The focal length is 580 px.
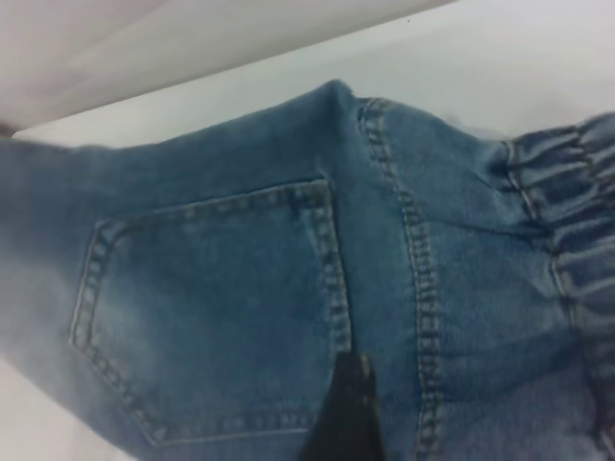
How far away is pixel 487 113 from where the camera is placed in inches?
11.72

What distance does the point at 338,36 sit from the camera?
40.2cm

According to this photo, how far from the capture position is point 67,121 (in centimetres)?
70.4

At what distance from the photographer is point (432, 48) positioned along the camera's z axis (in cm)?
33.1

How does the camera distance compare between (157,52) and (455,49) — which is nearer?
(455,49)

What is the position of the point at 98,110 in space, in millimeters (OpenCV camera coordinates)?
(-224, -138, 646)

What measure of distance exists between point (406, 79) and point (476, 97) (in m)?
0.050

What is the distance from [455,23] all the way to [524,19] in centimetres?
4.1

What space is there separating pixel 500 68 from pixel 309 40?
18.1 cm

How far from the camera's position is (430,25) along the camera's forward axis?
0.335m

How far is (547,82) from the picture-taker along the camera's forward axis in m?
0.277

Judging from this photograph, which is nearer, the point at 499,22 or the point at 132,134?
the point at 499,22

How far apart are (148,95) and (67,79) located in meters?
0.215

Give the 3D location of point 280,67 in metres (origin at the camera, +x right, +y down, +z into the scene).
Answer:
(-0.016, -0.124, 0.431)

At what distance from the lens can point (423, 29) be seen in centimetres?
33.9

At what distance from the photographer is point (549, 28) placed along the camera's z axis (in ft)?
0.925

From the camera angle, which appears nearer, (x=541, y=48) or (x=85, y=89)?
(x=541, y=48)

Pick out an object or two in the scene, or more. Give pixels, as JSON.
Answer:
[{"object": "pocket", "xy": [210, 307]}, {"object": "waistband", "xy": [577, 191]}]
